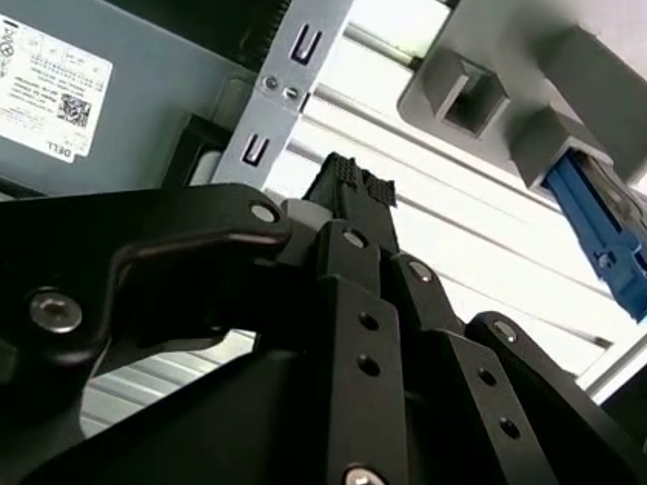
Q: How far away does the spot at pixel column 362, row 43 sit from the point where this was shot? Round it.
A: 34 centimeters
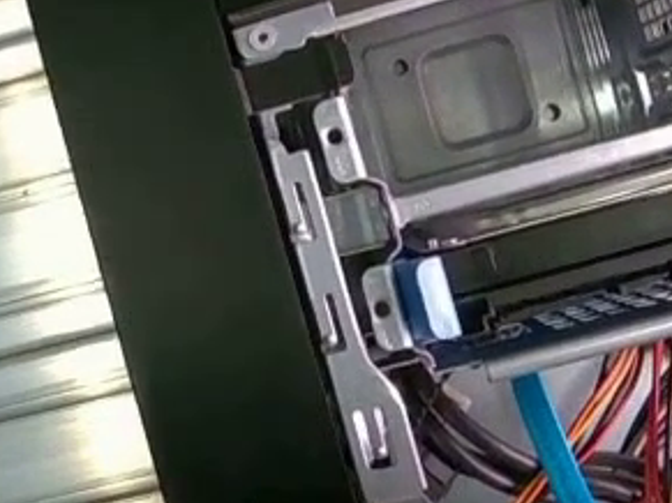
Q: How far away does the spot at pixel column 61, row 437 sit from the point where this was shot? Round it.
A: 35 centimeters
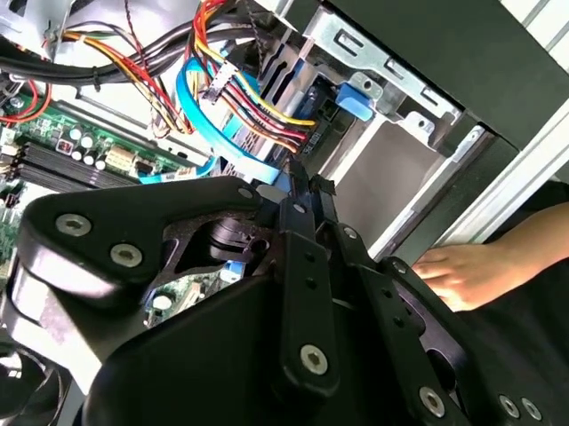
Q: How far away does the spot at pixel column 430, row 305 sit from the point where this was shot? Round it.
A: 11 centimeters
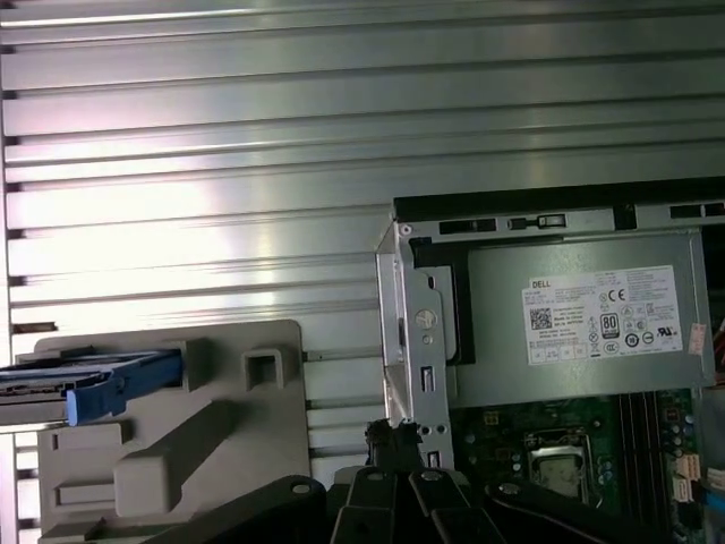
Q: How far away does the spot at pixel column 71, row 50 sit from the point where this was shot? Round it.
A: 38 centimeters
